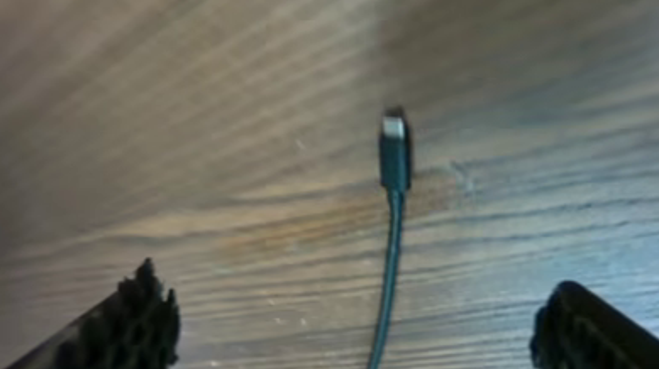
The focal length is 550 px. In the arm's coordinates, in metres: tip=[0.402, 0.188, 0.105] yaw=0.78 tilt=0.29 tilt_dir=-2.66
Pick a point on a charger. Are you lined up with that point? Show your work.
Charger: at (395, 153)
Going straight down, the gripper lands at: (456, 105)
Gap right in the image ≈ -0.020 m
Gap up in the image ≈ -0.019 m
Image right, in the arm's axes = (cos(yaw), sin(yaw)) = (cos(0.78), sin(0.78)) = (0.711, 0.703)
Image up, in the arm's axes = (-sin(yaw), cos(yaw)) = (-0.703, 0.711)
Move = gap right × image right + gap up × image up = -0.020 × (0.711, 0.703) + (-0.019) × (-0.703, 0.711) = (-0.001, -0.028) m
Goal = tip + move = (0.402, 0.188) + (-0.001, -0.028) = (0.401, 0.160) m
Length of the move = √((-0.001)² + (-0.028)²) = 0.028 m
Lined up (within 0.02 m)? 0.028 ≥ 0.02, so no
